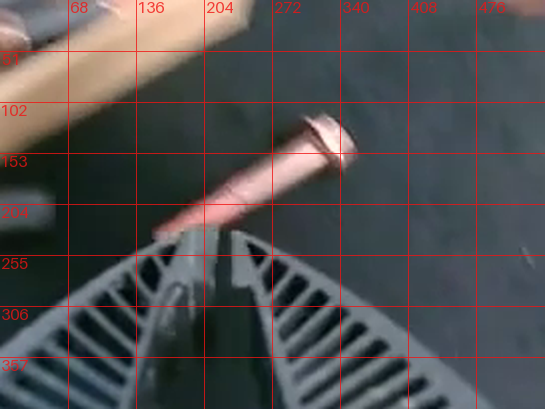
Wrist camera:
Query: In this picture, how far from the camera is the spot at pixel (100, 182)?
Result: Estimated at 33.0 centimetres.
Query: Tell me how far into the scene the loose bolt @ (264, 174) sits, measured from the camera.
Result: The loose bolt @ (264, 174) sits about 33.4 centimetres away.
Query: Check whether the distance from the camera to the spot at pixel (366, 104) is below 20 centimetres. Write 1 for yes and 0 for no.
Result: 0
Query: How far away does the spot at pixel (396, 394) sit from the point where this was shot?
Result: About 9.6 centimetres from the camera.
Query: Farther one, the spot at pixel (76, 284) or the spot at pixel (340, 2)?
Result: The spot at pixel (340, 2) is the farther one.
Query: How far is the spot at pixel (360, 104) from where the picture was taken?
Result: Looks like 35.8 centimetres.
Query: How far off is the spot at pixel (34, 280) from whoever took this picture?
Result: 30.9 centimetres or so.
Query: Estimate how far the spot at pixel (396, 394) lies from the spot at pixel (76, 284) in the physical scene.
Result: It comes to 22.7 centimetres.
